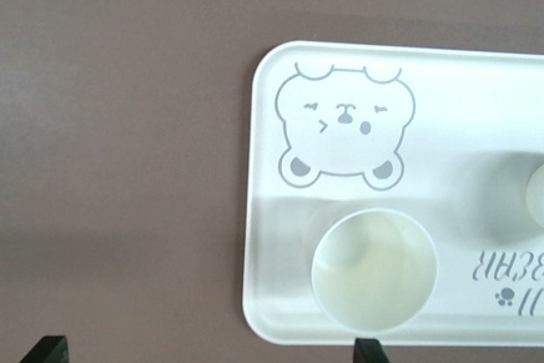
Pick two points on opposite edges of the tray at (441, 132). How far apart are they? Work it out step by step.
Physical size ≈ 22.4 cm
Edge pixels: (439, 344), (442, 50)
Size in the image = sqrt((442 - 439)^2 + (344 - 50)^2) = 294 px
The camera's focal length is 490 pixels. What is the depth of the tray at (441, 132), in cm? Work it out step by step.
Distance = focal length * physical size / size in the image = 490 * 22.4 / 294 = 37.3 cm
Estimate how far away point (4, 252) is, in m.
0.35
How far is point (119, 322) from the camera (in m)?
0.36
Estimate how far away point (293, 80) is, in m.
0.35
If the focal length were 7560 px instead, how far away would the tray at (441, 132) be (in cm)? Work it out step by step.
Distance = focal length * physical size / size in the image = 7560 * 22.4 / 294 = 576.0 cm
